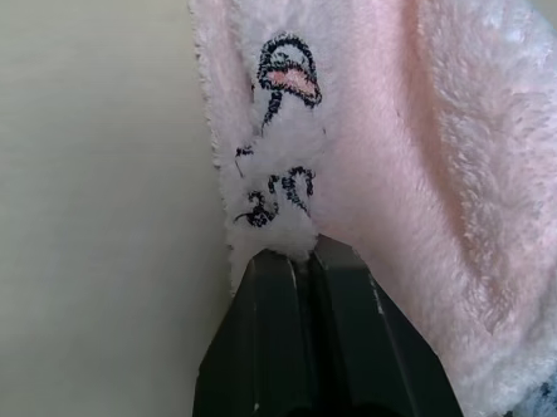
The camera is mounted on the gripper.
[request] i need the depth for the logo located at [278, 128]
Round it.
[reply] Roughly 10 centimeters.
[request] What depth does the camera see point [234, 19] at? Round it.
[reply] Its depth is about 10 centimeters.
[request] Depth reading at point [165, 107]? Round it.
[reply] Somewhere near 10 centimeters.
